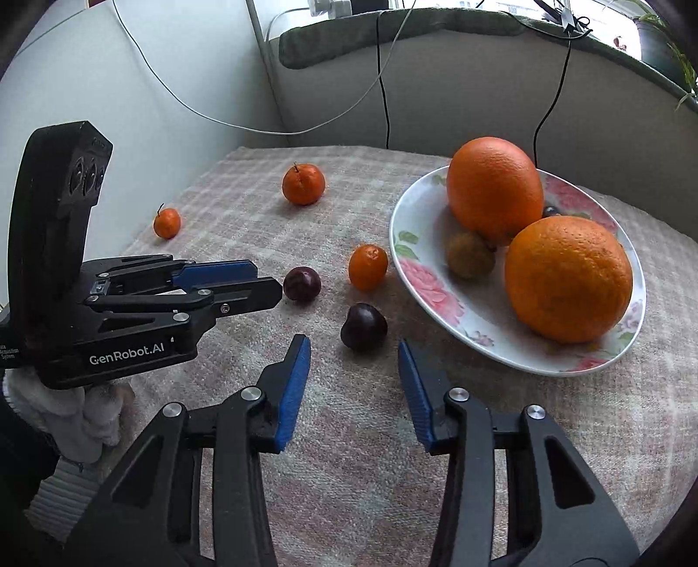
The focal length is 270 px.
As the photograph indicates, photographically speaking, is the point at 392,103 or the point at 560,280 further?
the point at 392,103

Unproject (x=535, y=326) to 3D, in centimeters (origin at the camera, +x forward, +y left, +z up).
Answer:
(10.1, -8.5, -2.4)

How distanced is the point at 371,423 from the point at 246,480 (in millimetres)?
81

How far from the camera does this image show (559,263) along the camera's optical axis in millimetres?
84

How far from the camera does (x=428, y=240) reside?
161 mm

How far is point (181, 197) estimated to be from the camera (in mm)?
335

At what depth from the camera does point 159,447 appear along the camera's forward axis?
0.049 metres

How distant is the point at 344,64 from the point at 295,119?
6.96 inches

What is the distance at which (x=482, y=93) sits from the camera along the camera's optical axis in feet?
0.921

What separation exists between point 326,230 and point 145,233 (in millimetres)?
281

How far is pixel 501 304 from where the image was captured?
13.3cm

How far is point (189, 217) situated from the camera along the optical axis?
0.288m

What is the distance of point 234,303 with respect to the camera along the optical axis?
12.8cm

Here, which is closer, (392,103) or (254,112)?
(392,103)

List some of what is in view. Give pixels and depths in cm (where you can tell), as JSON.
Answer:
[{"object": "small mandarin", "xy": [367, 268], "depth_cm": 15.8}, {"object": "small brownish fruit", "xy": [471, 256], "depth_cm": 13.8}, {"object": "white sleeve", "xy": [79, 418]}, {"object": "floral plate", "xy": [418, 270], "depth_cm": 13.7}]

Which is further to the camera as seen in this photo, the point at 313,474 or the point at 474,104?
the point at 474,104

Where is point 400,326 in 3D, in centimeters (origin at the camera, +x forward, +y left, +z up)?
(14.8, -2.8, -2.9)

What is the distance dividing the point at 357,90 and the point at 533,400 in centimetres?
46.3
